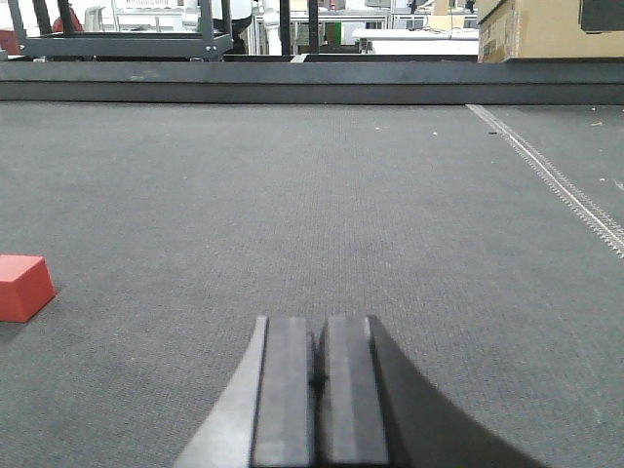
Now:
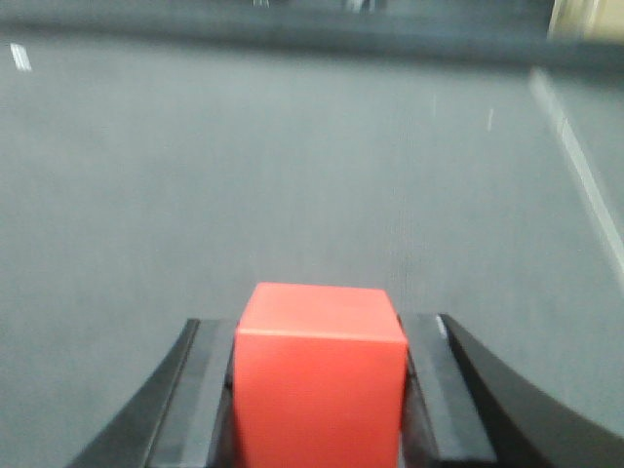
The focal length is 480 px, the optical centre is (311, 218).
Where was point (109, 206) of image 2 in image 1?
[4, 222]
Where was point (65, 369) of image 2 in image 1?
out of view
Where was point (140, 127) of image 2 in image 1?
[55, 156]
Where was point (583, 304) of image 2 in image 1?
[572, 262]
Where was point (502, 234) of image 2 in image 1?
[467, 212]
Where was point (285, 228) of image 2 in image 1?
[220, 226]
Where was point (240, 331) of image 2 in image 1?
moved
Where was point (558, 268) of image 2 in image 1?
[535, 234]
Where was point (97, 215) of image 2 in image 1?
out of view
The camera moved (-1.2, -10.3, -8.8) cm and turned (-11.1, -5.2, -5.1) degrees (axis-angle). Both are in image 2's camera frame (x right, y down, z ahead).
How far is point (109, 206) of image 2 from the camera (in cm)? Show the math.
Match in image 1: (4, 222)
Lens distortion: small
With the camera's turn undone = (4, 222) rotated by (11.1, 5.2, 5.1) degrees = (61, 105)
Parallax in y = 105 − 206 = -101 px
Pixels from centre = 105 − 218 = -113 px
Depth = (focal length × move down − pixels from centre × move ahead) / parallax = (480 × (-10.3) − (-113) × (-8.8)) / (-101) = (-4944 − 994.4) / (-101) = -5938.4 / (-101) = 58.8 cm
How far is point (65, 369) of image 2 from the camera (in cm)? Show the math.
Match in image 1: out of view, so can't triangulate
Depth ≈ 40.5 cm
